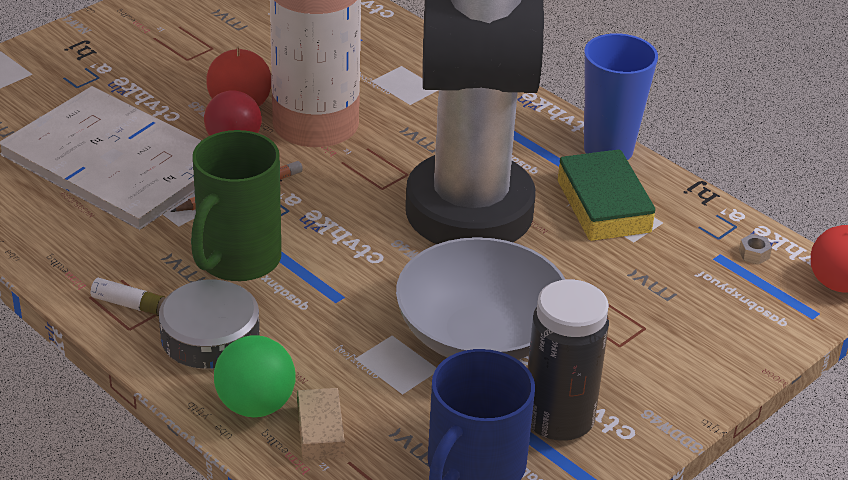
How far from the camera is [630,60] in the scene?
1662mm

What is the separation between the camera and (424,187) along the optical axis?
158.0cm

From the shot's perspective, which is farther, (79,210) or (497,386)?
(79,210)

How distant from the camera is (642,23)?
3.131 meters

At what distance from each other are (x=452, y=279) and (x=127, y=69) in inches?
19.05

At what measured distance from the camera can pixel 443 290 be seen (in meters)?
1.501

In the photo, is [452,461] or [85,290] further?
[85,290]

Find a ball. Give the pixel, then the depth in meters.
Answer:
[254, 376], 1.343 meters

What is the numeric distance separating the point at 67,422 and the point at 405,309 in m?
0.967

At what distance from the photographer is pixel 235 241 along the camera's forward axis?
1.489 meters

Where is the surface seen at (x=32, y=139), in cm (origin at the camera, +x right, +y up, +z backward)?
(-38.4, 9.9, -165.0)

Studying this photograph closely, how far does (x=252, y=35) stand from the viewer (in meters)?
1.838

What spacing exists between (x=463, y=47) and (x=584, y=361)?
30.1cm

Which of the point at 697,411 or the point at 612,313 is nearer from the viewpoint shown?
the point at 697,411

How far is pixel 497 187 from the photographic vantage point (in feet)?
5.098

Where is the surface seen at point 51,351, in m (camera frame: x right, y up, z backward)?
(-0.528, -0.158, -2.385)

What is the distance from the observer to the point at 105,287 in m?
1.479

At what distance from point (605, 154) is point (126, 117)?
0.479 meters

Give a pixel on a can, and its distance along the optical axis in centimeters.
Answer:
[206,321], 142.3 centimeters
